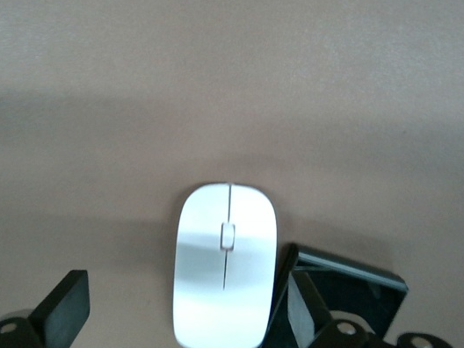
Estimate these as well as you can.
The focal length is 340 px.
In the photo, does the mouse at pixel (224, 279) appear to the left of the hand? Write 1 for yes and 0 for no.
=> 0
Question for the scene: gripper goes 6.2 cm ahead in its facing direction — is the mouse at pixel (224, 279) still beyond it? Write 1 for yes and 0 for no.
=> 0
